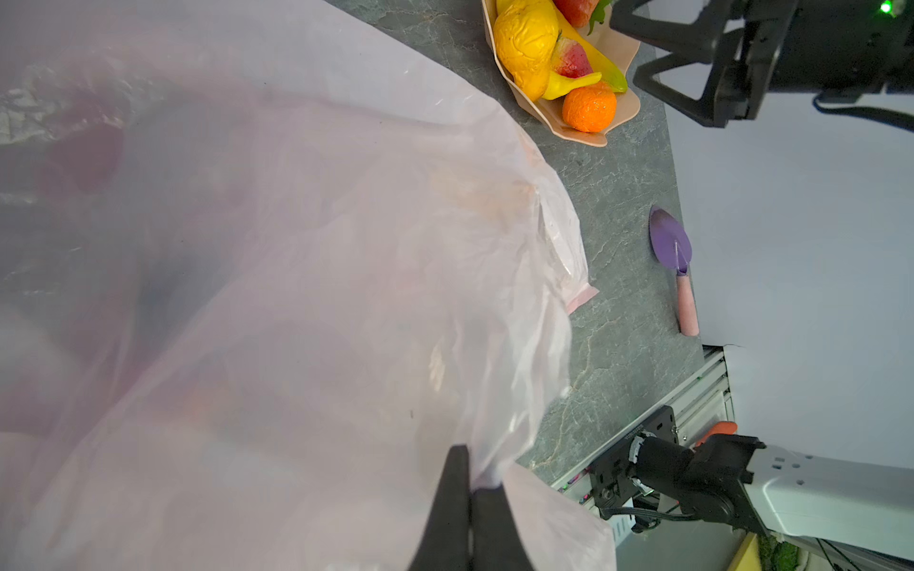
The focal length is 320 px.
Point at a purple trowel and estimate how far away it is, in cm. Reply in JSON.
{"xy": [671, 244], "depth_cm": 52.9}
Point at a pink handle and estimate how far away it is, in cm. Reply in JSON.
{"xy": [687, 300], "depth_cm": 54.5}
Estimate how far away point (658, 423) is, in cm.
47.8
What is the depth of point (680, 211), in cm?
59.2
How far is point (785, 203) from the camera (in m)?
0.502
